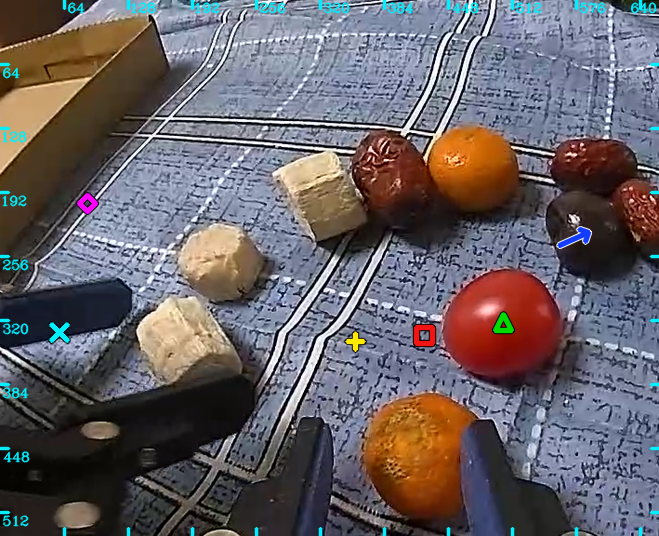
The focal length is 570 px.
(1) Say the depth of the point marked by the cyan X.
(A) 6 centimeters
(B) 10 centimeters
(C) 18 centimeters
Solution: (C) 18 centimeters
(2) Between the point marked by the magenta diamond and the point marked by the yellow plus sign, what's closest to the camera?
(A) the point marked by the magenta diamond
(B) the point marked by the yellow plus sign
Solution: (B) the point marked by the yellow plus sign
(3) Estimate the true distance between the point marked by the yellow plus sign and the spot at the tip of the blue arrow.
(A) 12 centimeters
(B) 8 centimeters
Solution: (B) 8 centimeters
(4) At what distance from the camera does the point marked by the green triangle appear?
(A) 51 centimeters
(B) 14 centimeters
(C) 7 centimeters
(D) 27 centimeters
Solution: (B) 14 centimeters
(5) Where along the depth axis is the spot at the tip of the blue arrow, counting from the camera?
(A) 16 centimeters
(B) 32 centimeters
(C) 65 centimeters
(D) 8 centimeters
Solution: (A) 16 centimeters
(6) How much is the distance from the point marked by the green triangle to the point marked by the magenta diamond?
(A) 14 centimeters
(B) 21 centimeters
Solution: (B) 21 centimeters
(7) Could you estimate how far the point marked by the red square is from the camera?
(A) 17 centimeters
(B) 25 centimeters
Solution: (A) 17 centimeters
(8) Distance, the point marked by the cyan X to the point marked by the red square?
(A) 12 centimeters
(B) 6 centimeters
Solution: (A) 12 centimeters
